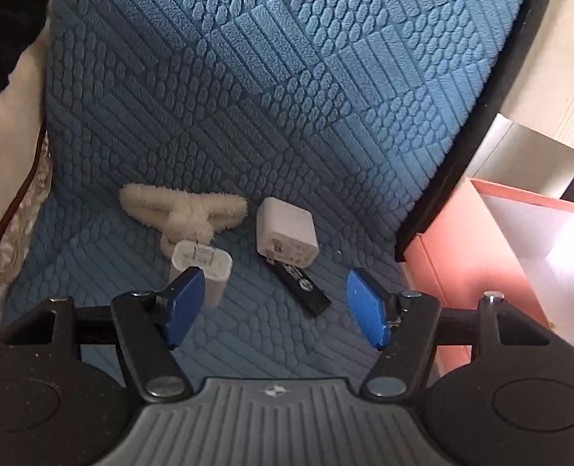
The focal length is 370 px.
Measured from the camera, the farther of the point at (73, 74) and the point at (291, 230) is the point at (291, 230).
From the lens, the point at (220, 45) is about 23.6 centimetres away.
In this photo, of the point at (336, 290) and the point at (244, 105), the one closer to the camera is the point at (244, 105).
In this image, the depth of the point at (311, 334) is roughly 29.6 centimetres.
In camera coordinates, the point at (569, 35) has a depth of 25.0 centimetres.
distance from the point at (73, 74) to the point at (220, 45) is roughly 11.1 centimetres
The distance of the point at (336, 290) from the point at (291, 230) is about 7.2 centimetres.
